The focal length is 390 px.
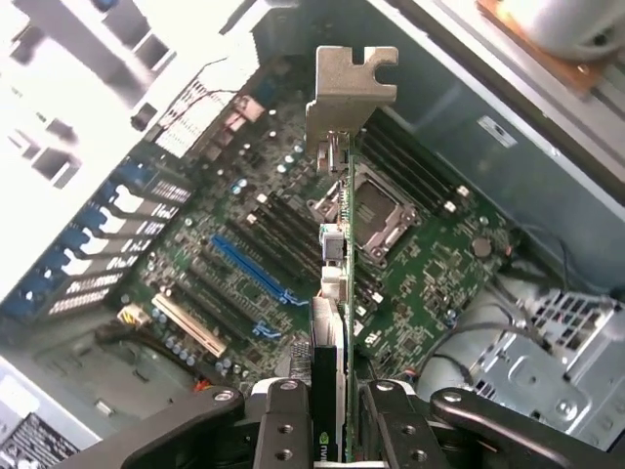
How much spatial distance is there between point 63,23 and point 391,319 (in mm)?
390

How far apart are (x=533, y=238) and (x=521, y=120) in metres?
0.185

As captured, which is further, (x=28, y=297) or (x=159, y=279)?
(x=159, y=279)

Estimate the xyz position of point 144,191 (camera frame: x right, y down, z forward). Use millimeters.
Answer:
(-124, -35, 283)

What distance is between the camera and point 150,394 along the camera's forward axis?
0.316m

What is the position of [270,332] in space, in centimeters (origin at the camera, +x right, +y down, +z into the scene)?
(-4.0, 9.2, 37.8)

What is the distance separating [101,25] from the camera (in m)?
0.374

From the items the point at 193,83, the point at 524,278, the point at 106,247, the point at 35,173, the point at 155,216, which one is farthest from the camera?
the point at 524,278

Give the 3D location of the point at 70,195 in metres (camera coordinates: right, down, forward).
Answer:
(-0.149, -0.027, 0.236)

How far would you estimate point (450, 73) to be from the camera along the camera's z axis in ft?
0.816

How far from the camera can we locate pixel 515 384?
312mm

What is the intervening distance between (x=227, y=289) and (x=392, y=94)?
30.8 centimetres

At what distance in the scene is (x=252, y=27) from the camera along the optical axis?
0.837 ft

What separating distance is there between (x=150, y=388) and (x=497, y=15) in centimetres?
50.9

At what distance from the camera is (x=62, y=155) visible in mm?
376

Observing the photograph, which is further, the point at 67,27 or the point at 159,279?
the point at 159,279

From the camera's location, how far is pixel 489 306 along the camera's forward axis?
402 mm

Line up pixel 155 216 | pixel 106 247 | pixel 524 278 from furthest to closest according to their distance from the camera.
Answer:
1. pixel 524 278
2. pixel 155 216
3. pixel 106 247

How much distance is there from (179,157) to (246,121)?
0.233 ft

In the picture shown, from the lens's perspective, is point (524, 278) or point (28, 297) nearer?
point (28, 297)

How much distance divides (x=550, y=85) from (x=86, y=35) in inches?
18.75

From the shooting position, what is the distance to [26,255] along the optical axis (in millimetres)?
235

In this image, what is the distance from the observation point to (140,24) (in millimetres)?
400
